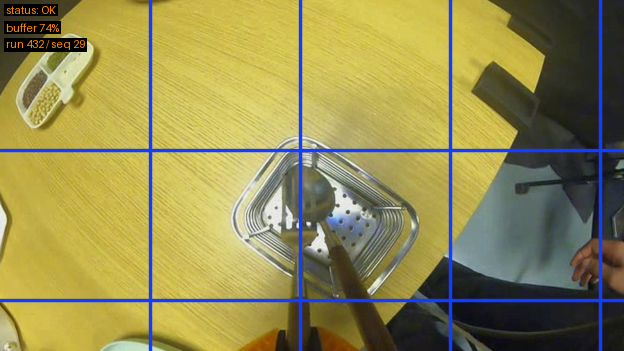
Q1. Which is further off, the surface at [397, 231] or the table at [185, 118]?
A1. table at [185, 118]

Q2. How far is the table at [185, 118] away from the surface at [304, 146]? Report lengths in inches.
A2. 5.1

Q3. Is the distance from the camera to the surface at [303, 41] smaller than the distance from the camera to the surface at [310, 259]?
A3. Nope.

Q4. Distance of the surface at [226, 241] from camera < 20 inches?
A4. Yep.

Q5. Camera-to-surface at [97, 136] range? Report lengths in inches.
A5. 10.7

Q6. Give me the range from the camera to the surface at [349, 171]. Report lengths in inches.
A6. 9.8

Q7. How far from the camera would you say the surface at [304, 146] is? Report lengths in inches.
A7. 10.0

